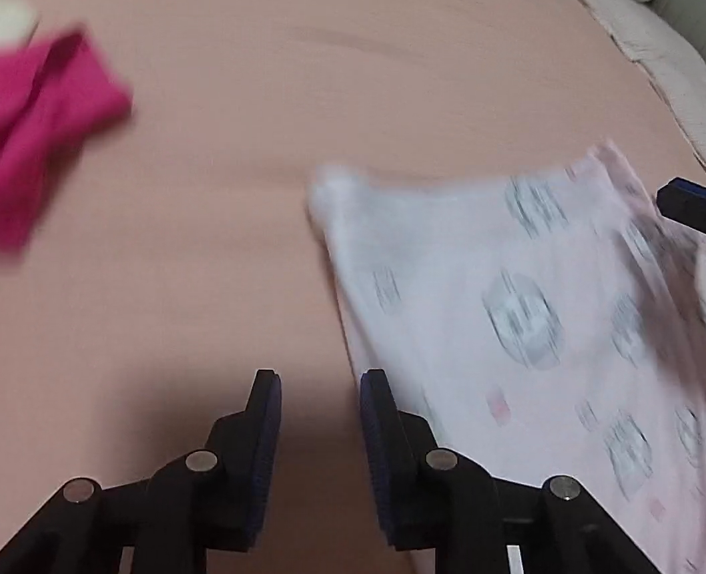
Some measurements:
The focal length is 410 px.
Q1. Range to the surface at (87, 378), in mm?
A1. About 110 mm.

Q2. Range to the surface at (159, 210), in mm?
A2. About 140 mm.

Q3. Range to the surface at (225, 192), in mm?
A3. About 152 mm.

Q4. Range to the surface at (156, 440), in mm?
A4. About 112 mm.

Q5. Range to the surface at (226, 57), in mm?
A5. About 181 mm.

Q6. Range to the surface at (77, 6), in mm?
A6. About 163 mm.

